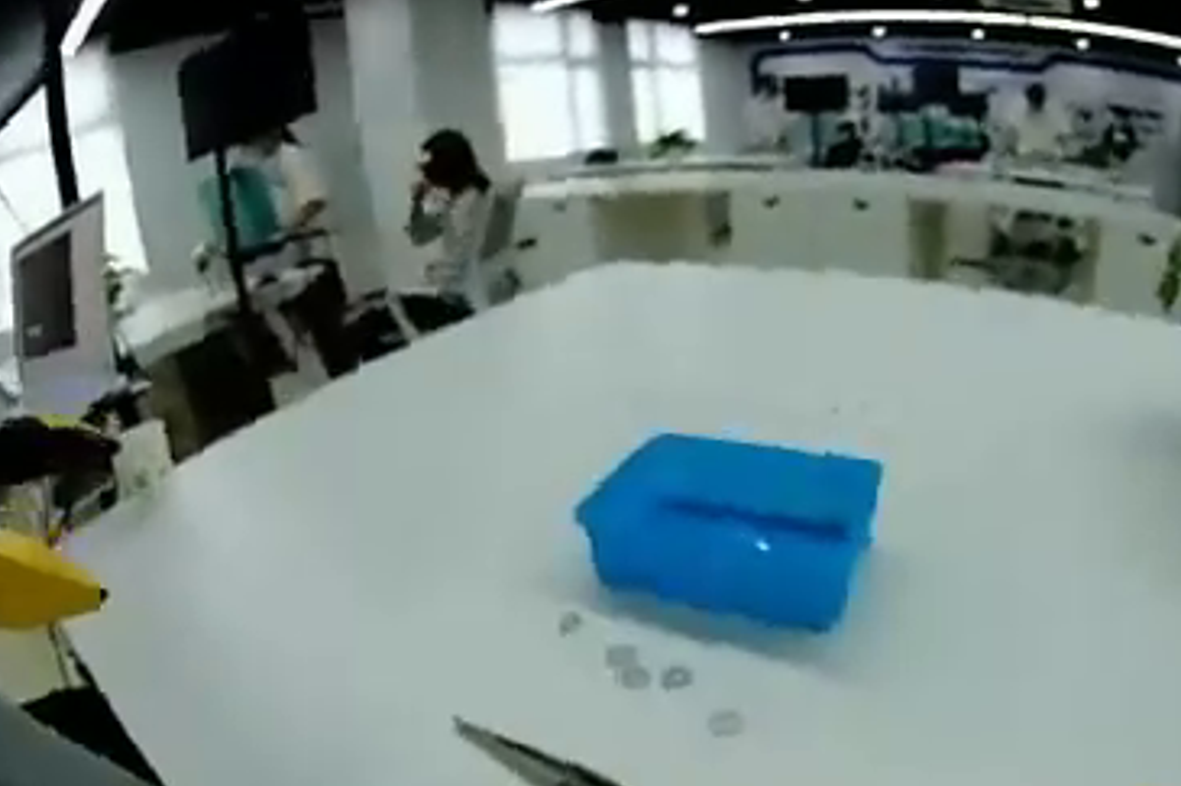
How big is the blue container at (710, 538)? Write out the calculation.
True size ≈ 16.3 cm
Edge pixels: (585, 499), (862, 549)
Size in pixels = sqrt((862 - 585)^2 + (549 - 499)^2) = 281 px
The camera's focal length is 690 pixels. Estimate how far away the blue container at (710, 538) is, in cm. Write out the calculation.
Depth = focal length * true size / size in pixels = 690 * 16.3 / 281 = 40.0 cm
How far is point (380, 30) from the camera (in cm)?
320.0
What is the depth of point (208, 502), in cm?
49.2
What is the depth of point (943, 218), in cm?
291.7
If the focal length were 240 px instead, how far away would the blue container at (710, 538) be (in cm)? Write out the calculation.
Depth = focal length * true size / size in pixels = 240 * 16.3 / 281 = 13.9 cm
